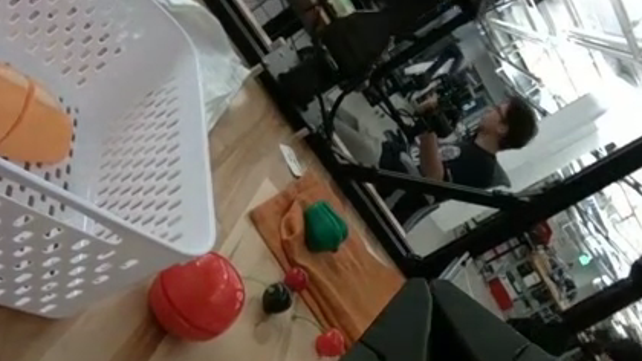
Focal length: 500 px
fingertips → the red ball at x=196, y=295: 220 mm.
